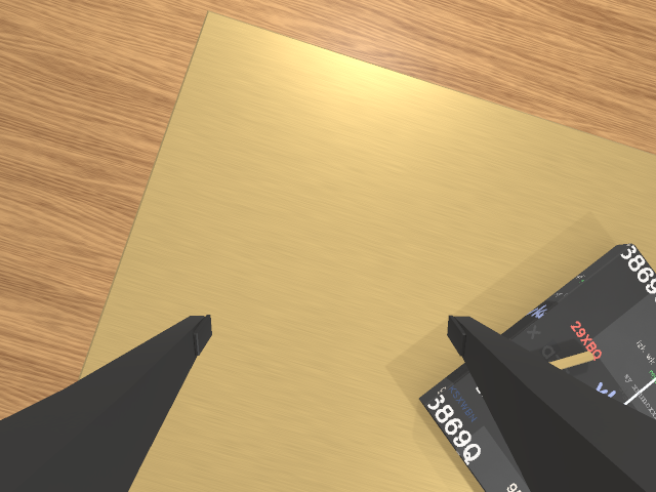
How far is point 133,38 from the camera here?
48.38 inches

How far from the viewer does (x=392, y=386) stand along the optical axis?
266 mm

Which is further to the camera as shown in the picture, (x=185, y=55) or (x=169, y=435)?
(x=185, y=55)

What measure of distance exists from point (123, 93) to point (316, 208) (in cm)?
121.1

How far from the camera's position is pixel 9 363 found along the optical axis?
1.133 metres

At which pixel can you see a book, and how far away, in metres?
(556, 331), 0.261 metres

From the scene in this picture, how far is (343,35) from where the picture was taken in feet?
4.169

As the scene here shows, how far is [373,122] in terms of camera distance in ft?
0.920

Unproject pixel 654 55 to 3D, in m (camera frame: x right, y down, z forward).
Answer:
(1.102, -0.642, 1.330)

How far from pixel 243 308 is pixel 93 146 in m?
1.188

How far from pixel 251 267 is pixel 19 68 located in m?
1.402

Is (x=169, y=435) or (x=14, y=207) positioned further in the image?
(x=14, y=207)

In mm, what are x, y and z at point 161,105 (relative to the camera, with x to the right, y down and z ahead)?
(-515, -436, 1218)

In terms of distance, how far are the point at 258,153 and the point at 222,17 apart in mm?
101

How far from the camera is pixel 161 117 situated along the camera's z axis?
121.5 cm

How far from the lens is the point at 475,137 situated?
0.284 metres

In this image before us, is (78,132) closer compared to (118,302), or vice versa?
(118,302)

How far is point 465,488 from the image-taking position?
10.40 inches
